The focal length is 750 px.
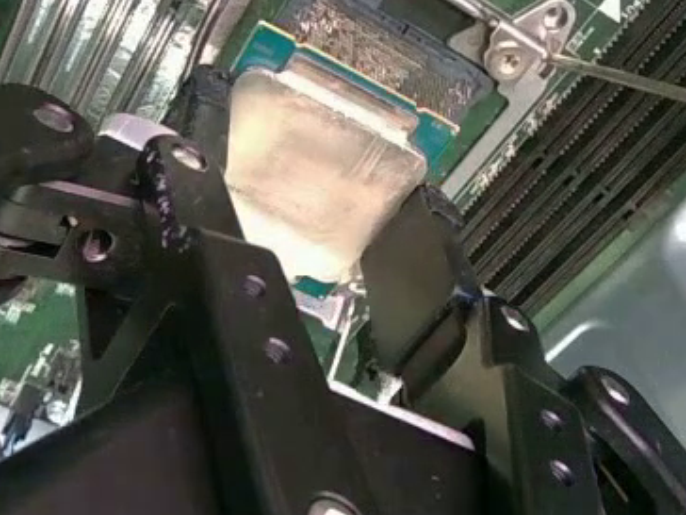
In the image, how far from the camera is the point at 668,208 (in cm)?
20.4

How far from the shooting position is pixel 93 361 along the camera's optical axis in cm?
10.2

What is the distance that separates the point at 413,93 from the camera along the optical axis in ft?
0.577

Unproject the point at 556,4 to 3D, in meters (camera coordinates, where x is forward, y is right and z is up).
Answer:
(0.167, 0.047, 0.056)

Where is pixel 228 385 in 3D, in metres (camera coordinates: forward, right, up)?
(0.072, -0.011, -0.012)

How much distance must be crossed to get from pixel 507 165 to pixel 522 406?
10.5 centimetres

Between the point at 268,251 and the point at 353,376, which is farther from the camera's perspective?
the point at 353,376

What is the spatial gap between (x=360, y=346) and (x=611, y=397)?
11.7 cm

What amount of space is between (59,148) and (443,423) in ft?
0.215

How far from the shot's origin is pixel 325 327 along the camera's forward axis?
22.1cm

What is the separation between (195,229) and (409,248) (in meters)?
0.062

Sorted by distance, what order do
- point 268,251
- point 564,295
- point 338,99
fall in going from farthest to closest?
point 564,295 > point 338,99 > point 268,251

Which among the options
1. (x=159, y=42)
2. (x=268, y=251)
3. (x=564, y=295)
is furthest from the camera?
(x=564, y=295)

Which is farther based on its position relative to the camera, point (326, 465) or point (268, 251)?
point (268, 251)

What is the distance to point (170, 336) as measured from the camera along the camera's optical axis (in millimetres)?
88

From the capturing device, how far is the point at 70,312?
21.4cm

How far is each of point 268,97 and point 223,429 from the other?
0.080 m

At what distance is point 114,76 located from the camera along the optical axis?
16.8cm

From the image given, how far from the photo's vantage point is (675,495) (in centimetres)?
10.3

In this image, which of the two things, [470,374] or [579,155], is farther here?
[579,155]

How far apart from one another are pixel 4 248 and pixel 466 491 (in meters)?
0.065

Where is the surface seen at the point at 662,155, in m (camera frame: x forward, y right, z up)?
(0.193, 0.079, 0.026)

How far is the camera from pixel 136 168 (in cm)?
11.1
